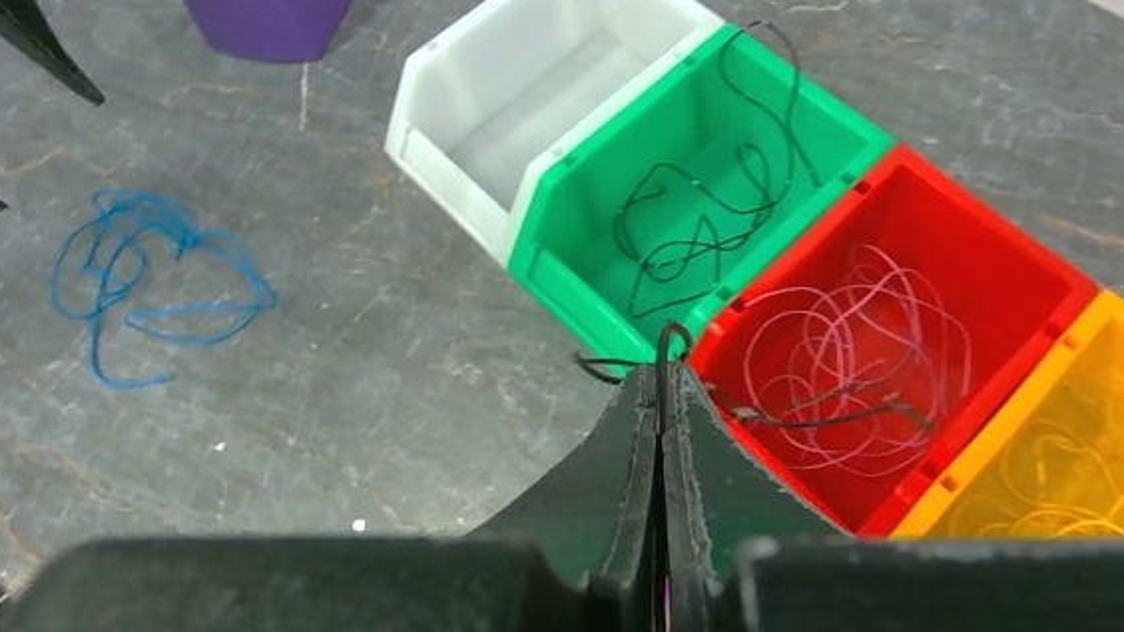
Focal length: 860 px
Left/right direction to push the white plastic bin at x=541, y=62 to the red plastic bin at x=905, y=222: right.
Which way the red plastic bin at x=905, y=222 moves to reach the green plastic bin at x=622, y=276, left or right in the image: left.
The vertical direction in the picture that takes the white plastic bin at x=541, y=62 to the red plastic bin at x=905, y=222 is down.
